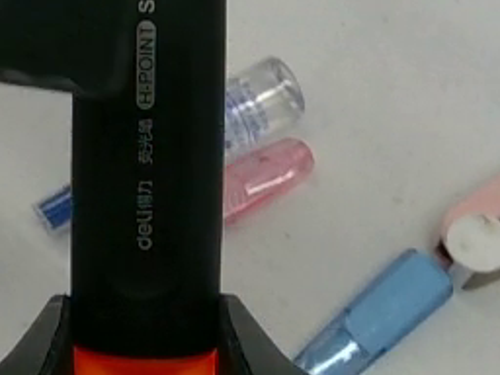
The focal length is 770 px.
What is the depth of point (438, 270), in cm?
32.0
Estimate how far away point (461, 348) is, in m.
0.322
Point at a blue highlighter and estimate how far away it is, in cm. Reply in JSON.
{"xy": [375, 319], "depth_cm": 31.5}
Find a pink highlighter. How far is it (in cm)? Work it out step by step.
Pixel: (270, 176)
Edge pixels: (250, 153), (274, 197)
Apparent size = √((274 - 250)² + (197 - 153)²) = 50 px
Physical size ≈ 2.3 cm
Depth = focal length × physical size / apparent size = 770 × 2.3 / 50 = 35.4 cm
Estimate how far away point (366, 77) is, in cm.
37.4
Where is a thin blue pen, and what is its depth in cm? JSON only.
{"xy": [47, 202], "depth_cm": 34.5}
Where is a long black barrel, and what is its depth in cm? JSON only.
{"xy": [145, 118], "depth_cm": 12.7}
